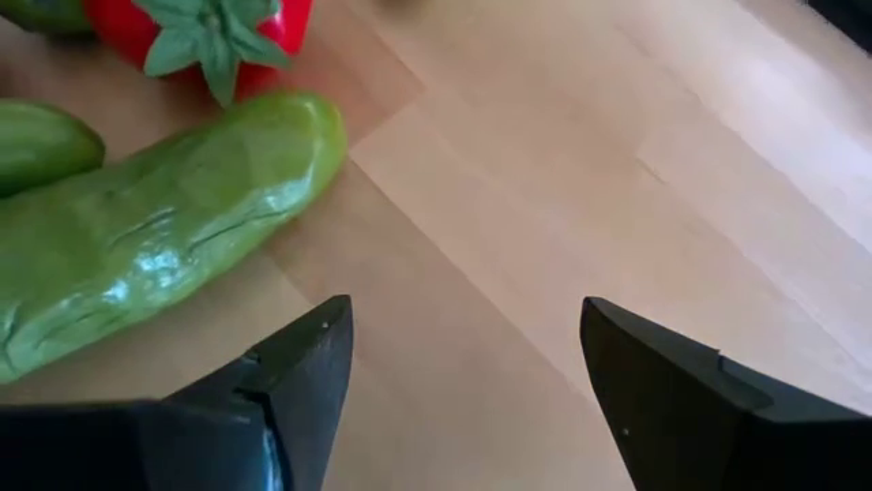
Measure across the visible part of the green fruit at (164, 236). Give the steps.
Real span ≈ 4.3 cm
Edges: (129, 158), (190, 292)
Span in the image = √((190 − 129)² + (292 − 158)²) = 147 px
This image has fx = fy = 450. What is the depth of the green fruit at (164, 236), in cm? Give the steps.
Distance = focal length × real span / span in the image = 450 × 4.3 / 147 = 13.2 cm
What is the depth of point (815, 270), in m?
0.189
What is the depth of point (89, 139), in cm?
14.1
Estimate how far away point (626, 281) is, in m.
0.176
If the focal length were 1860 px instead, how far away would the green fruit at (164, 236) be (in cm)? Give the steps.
Distance = focal length × real span / span in the image = 1860 × 4.3 / 147 = 54.4 cm
